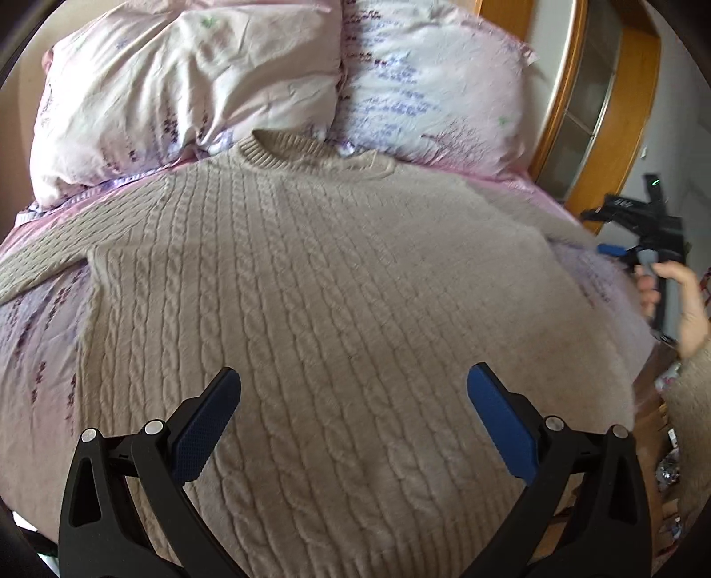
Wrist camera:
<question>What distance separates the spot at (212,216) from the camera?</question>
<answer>22.9 cm</answer>
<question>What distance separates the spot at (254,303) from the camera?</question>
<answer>16.9 cm</answer>
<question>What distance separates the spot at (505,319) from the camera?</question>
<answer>19.8 cm</answer>
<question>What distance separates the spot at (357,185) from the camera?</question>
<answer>31.7 cm</answer>
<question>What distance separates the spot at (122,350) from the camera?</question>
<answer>12.3 cm</answer>
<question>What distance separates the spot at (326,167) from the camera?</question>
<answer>35.1 cm</answer>
